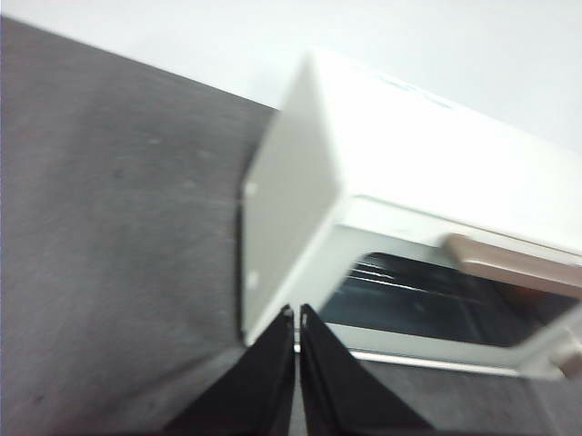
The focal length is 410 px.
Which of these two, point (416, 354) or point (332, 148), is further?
point (416, 354)

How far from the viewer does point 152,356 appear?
33.0cm

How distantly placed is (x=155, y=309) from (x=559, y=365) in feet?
1.32

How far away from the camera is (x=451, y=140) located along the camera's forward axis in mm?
344

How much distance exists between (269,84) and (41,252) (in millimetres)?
458

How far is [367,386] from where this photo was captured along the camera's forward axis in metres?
0.08

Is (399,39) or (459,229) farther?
(399,39)

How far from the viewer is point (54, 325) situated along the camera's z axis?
1.036 ft

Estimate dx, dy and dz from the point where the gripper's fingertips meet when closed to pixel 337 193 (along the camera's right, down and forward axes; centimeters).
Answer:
(2.2, -4.4, 11.7)

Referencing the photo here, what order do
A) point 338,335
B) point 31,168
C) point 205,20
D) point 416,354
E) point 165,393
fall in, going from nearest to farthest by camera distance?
point 165,393, point 338,335, point 416,354, point 31,168, point 205,20

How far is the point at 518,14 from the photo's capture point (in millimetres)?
625

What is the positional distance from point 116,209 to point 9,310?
0.461 feet

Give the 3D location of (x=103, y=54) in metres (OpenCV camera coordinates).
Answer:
(-0.295, -0.250, 0.629)

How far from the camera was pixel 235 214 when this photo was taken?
49.1 cm

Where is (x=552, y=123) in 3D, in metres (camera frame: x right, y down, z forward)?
(0.481, -0.181, 0.785)

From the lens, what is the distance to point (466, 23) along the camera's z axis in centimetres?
63.5

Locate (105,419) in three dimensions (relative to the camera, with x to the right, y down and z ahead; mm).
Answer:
(-132, 139, 286)

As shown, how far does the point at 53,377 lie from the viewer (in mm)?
290

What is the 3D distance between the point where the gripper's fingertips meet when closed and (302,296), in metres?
0.18

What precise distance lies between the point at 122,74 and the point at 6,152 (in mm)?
244

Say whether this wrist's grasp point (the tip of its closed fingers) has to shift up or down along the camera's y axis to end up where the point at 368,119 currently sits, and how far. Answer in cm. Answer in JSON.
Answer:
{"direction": "up", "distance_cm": 10.3}

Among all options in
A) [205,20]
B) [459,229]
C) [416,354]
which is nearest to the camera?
[459,229]

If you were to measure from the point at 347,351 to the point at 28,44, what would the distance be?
668mm

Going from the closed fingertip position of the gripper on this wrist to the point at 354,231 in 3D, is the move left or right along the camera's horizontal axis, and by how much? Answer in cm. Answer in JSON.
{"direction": "right", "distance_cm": 3.4}

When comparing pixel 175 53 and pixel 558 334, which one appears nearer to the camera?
pixel 558 334

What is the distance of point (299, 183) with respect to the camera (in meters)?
0.30

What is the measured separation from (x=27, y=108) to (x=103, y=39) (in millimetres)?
206
